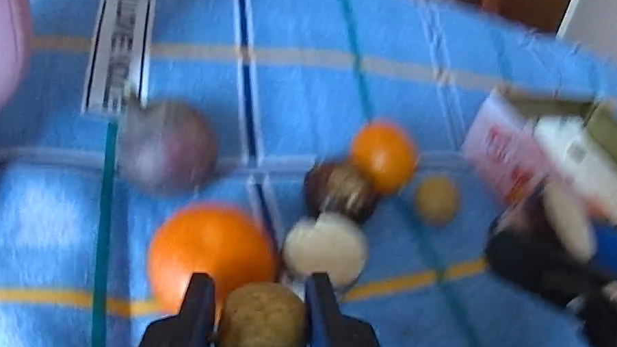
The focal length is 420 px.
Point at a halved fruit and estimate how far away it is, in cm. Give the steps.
Location: (326, 250)
Opposite edges: (285, 237), (366, 258)
Apparent size = √((366 - 285)² + (258 - 237)²) = 84 px
Actual size ≈ 3.3 cm
Distance = focal length × actual size / apparent size = 420 × 3.3 / 84 = 16.5 cm
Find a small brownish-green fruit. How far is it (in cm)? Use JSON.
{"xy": [261, 333], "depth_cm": 10.1}
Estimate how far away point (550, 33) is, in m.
3.300
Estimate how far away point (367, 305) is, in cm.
17.0
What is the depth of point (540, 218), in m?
0.115
